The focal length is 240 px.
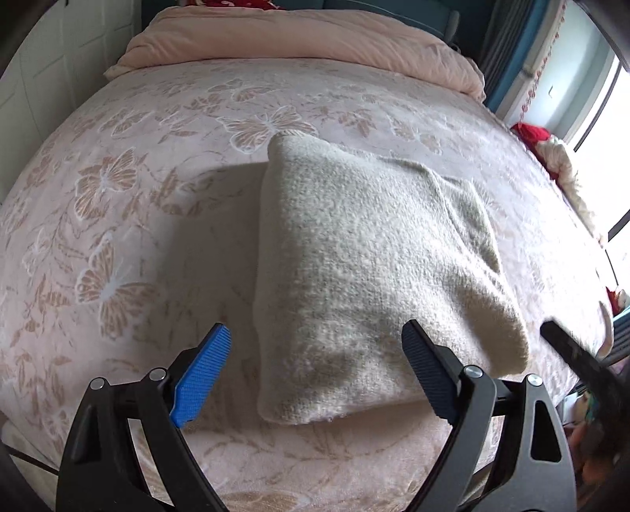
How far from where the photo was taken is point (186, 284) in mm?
182

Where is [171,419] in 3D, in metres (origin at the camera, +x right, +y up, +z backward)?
(-0.043, -0.049, -0.050)

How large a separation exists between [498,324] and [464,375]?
0.12 metres

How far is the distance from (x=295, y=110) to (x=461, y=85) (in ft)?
3.77

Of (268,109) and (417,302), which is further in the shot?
(268,109)

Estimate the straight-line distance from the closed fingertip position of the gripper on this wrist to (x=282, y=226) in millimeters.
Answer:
58

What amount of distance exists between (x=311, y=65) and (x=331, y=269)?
0.75 meters

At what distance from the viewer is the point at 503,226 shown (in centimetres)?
31.7

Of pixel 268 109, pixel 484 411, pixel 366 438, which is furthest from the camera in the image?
pixel 268 109

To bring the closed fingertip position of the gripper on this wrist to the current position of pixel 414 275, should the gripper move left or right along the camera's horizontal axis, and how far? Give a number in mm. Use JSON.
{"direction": "right", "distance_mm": 58}

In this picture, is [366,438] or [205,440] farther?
[366,438]

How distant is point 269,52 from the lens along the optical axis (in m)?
0.57

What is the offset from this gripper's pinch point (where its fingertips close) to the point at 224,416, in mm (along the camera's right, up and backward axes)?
(-64, -78, -3)

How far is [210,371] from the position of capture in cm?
8.6

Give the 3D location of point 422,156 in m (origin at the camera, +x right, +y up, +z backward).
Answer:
(0.184, 0.173, -0.364)

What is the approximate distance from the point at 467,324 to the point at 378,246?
0.09m

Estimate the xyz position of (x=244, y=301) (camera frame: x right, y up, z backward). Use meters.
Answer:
(-0.057, -0.036, -0.185)

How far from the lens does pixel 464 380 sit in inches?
2.50

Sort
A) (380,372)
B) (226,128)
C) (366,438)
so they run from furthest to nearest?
(226,128) → (366,438) → (380,372)

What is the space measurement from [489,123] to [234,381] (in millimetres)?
1183

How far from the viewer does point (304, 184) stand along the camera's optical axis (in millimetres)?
162

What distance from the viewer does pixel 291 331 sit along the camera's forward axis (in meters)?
0.12

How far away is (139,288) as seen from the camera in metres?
0.17

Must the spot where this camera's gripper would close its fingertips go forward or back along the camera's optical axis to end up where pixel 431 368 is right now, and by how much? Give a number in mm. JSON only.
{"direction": "back", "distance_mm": 52}

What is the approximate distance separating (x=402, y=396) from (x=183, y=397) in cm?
10.9

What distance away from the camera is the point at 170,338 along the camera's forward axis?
155mm

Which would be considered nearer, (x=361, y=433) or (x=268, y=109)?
(x=361, y=433)
